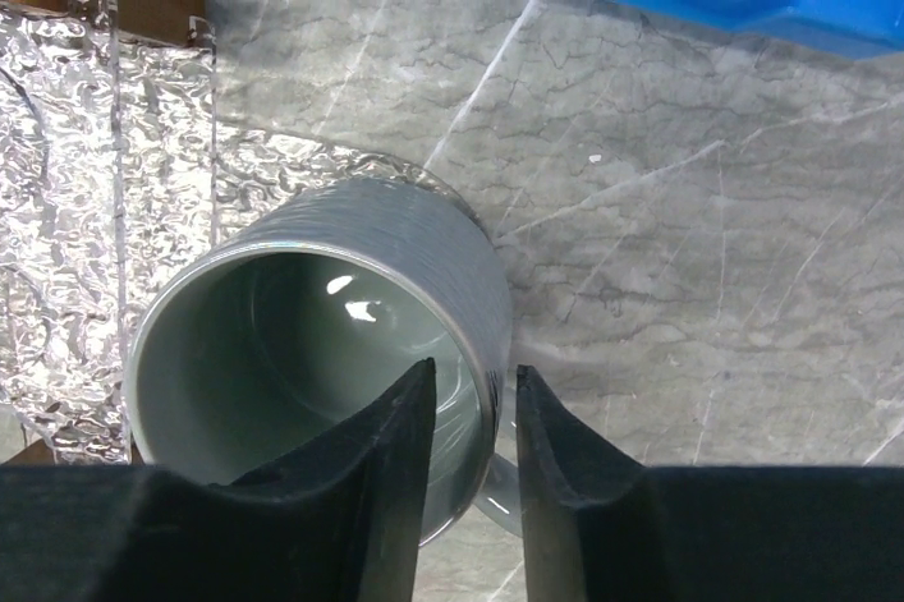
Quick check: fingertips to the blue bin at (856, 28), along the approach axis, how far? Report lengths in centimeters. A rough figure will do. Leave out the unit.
6
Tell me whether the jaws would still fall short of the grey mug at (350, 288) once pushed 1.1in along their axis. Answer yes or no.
Yes.
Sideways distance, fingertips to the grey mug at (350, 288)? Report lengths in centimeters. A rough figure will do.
left 5
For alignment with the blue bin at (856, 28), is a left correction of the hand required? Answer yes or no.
No.
